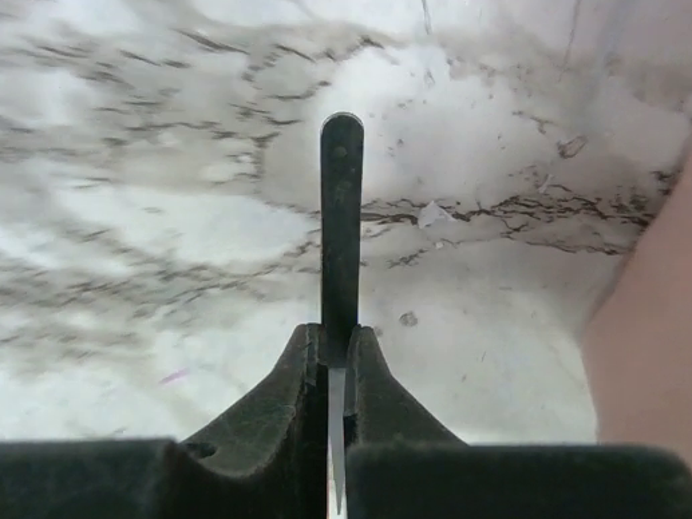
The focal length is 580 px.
The depth of the spot at (16,119) is 16.3cm.
The spot at (431,361) lies at roughly 19.7cm from the camera.
Between the spot at (16,119) and the spot at (625,348), the distance is 18.0cm.
